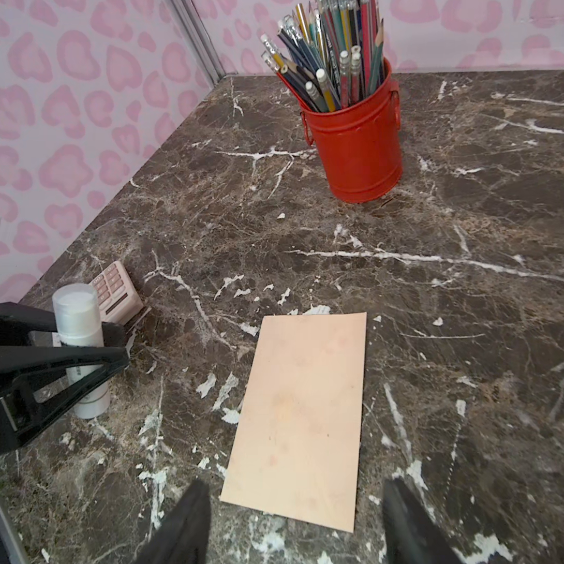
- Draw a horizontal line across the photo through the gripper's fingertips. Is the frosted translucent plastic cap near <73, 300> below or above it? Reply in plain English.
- In the photo, the frosted translucent plastic cap near <73, 300> is above the gripper's fingertips.
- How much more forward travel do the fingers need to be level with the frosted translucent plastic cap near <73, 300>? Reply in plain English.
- Ignoring sideways offset, the frosted translucent plastic cap near <73, 300> is ahead of the fingertips along the tool axis by 13.6 centimeters.
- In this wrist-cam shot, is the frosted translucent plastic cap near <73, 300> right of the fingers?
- nope
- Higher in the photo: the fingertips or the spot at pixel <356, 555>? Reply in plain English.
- In the photo, the fingertips appear higher than the spot at pixel <356, 555>.
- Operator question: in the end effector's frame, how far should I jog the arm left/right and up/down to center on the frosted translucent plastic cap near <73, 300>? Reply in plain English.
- To line the gripper up with the frosted translucent plastic cap near <73, 300> in its own frame, it should move 14.2 centimeters to the left and 3.2 centimeters down.
